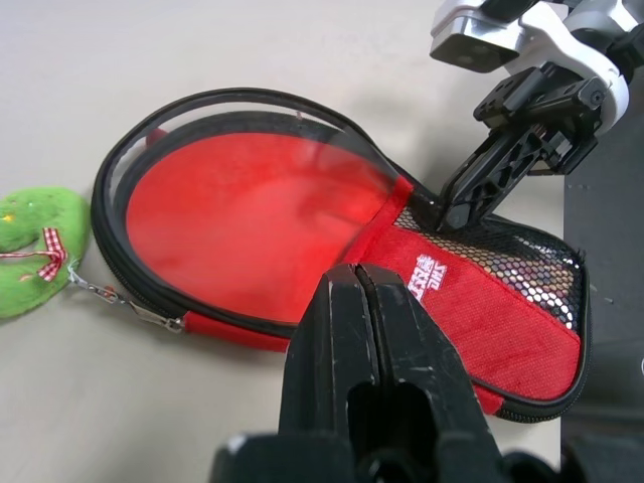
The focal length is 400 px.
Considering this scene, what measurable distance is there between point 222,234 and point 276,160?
0.206ft

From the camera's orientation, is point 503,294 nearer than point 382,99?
Yes

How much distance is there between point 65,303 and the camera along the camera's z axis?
191 millimetres

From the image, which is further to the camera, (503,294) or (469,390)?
(503,294)

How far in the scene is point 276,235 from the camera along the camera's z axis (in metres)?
0.22

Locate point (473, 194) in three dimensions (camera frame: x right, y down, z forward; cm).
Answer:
(8.4, -2.8, 21.6)

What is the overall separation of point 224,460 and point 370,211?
18.9 cm

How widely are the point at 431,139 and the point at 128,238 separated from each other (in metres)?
0.23

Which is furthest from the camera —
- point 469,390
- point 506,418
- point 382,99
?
point 382,99

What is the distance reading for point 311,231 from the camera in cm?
22.2

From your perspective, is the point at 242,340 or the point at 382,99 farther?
the point at 382,99

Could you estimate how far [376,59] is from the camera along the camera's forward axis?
0.38 meters

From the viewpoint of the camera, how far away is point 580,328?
19.8cm

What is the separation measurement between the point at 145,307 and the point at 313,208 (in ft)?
0.34

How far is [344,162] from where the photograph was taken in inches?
9.82

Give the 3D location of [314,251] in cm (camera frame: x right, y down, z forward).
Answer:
(-0.3, 0.3, 21.5)

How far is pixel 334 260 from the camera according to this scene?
0.21 metres

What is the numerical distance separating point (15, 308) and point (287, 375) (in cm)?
18.3

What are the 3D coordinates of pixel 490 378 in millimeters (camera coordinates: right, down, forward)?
(77, 61, 180)

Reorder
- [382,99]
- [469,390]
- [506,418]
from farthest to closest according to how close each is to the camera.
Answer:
1. [382,99]
2. [506,418]
3. [469,390]

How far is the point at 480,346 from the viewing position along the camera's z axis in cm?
18.7

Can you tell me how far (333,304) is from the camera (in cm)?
7.1

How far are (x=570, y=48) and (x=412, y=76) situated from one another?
0.19 m
